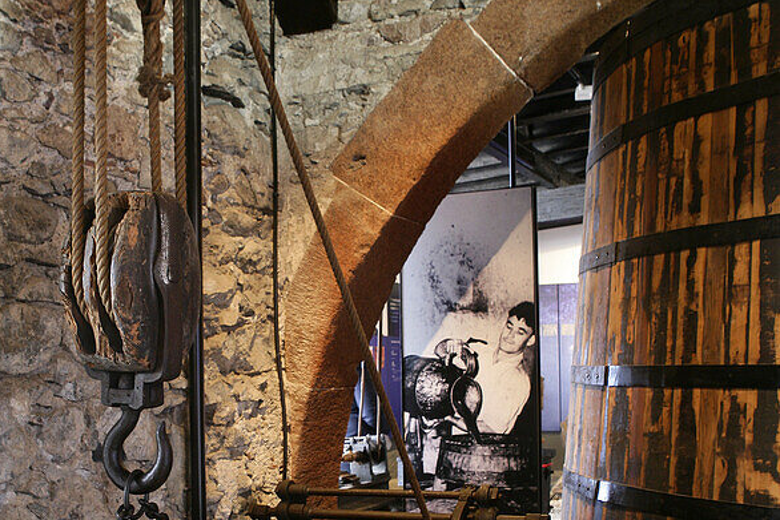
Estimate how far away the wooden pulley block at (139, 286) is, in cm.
174.4
